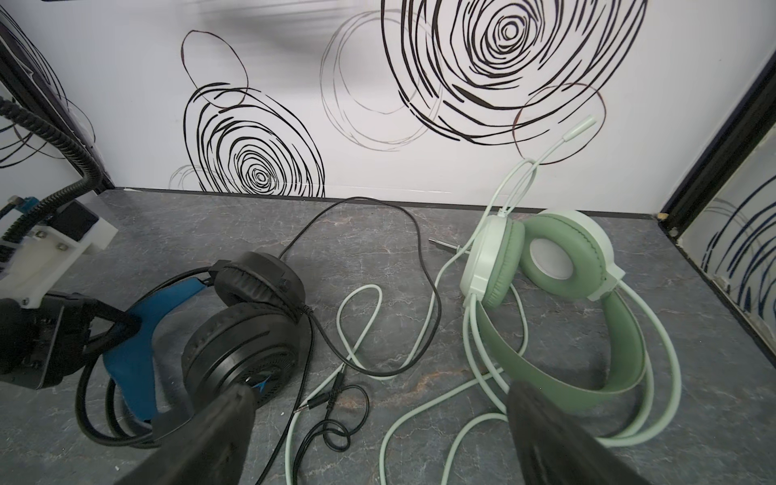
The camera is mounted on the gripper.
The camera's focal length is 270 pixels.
what sideways move puts the gripper in line with the mint-green headphones at [559, 246]? A rough figure will do.
Answer: That's 205 mm to the right.
Question for the scene: gripper goes 310 mm ahead in its facing direction — is the mint-green headphones at [559, 246] still beyond it?
Answer: No
Right or left: which way to slide the gripper toward the black headset?
Answer: Left, judging by the image.
